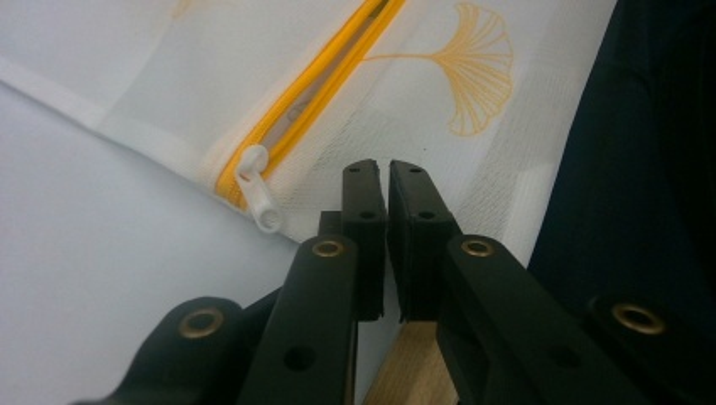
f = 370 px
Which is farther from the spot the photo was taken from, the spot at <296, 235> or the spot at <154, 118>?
spot at <154, 118>
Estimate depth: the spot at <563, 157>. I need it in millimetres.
126
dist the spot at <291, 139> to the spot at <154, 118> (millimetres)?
57
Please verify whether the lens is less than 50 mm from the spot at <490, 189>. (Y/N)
N
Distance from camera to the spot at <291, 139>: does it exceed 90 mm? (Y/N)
Y
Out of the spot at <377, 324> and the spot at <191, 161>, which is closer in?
spot at <377, 324>
